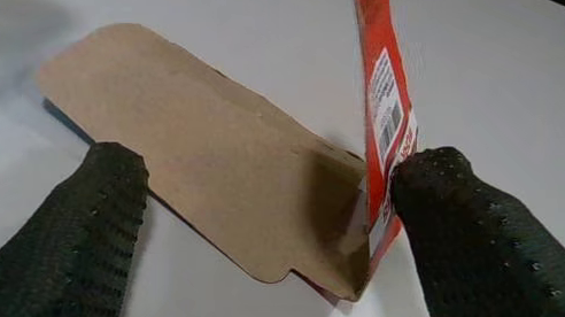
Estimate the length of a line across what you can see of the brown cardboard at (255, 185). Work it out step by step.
Real size ≈ 10.8 cm
Edges: (54, 57), (368, 257)
Size in the image = √((368 - 54)² + (257 - 57)²) = 372 px
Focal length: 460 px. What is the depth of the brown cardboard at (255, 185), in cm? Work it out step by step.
Depth = focal length · real size / size in the image = 460 · 10.8 / 372 = 13.4 cm
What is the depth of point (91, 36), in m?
0.154
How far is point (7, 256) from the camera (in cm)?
6.4
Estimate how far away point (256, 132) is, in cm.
14.5
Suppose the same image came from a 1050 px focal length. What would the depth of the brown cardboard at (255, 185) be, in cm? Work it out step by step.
Depth = focal length · real size / size in the image = 1050 · 10.8 / 372 = 30.5 cm
